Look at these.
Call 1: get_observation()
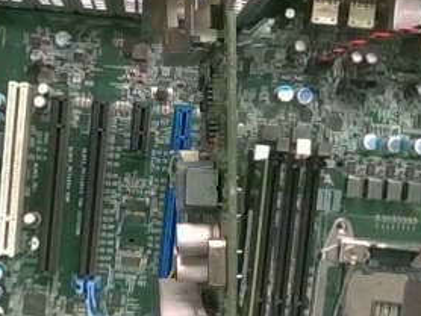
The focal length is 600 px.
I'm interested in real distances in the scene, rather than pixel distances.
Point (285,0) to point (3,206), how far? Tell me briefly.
As the crow flies, point (285,0) to point (3,206) is 6.8 inches.
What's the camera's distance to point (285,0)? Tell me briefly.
The picture puts point (285,0) at a depth of 11.9 inches.
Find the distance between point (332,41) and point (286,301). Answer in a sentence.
A straight line from point (332,41) to point (286,301) would be 5.3 inches long.
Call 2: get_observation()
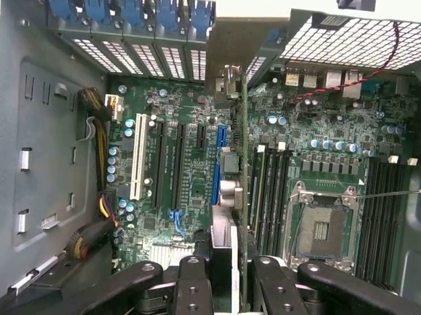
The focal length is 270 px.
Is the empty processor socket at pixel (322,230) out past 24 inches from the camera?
no
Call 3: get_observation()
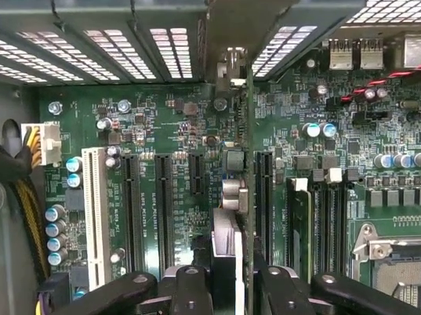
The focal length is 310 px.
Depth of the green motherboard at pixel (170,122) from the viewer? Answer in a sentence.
The green motherboard at pixel (170,122) has a depth from the camera of 7.4 inches.
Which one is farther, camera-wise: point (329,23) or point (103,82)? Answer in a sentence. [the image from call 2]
Between point (329,23) and point (103,82), the one lying at greater depth is point (103,82).
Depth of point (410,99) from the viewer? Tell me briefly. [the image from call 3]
The distance between the lens and point (410,99) is 7.6 inches.
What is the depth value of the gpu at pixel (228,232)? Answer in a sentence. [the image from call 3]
The gpu at pixel (228,232) is at a depth of 4.9 inches.
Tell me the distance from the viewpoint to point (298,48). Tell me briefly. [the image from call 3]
The distance from the camera to point (298,48) is 4.8 inches.
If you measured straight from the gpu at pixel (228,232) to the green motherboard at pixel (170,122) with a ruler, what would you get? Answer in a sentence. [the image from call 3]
The segment joining the gpu at pixel (228,232) and the green motherboard at pixel (170,122) has a length of 3.4 inches.
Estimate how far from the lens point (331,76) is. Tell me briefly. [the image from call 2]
The depth of point (331,76) is 10.0 inches.
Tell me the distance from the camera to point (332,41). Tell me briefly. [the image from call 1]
The range from the camera to point (332,41) is 12.3 inches.
